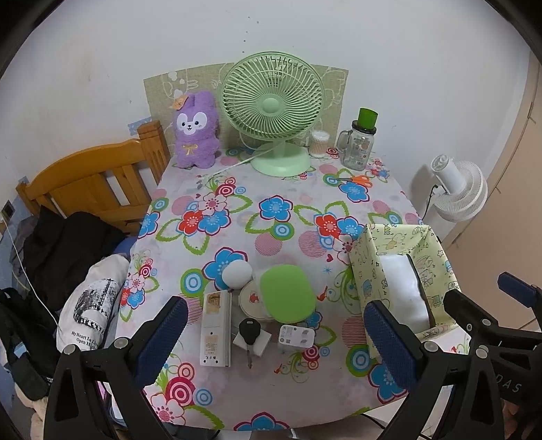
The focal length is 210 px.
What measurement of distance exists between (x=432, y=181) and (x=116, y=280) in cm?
135.7

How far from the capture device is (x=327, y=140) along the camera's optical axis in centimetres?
59.0

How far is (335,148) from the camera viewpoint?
68.6 centimetres

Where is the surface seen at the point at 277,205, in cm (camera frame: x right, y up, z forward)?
(1.5, 3.2, 48.3)

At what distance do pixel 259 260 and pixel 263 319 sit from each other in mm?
115

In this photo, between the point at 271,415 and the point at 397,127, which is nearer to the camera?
the point at 271,415

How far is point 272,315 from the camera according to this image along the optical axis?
10.82 inches

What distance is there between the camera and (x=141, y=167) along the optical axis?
0.65m

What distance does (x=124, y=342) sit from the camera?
0.06m

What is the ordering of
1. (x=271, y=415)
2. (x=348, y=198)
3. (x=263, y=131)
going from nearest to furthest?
1. (x=271, y=415)
2. (x=263, y=131)
3. (x=348, y=198)

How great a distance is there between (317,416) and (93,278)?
2.245ft

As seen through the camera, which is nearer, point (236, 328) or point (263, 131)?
point (236, 328)

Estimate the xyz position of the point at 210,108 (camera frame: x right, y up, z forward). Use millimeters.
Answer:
(-164, 309, 509)

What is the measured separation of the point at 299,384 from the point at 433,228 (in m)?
1.41

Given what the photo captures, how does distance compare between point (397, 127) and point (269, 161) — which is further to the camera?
point (397, 127)

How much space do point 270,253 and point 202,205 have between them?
208 millimetres

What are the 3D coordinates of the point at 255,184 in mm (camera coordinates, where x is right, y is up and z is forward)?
(-39, 90, 536)

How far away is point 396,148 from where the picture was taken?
0.70 metres

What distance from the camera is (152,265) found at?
37.0 centimetres

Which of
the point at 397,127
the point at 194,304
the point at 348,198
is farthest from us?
the point at 397,127

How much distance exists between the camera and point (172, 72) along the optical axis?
17.56 inches

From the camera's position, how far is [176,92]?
0.50m

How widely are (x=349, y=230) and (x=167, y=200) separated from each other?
44.4cm
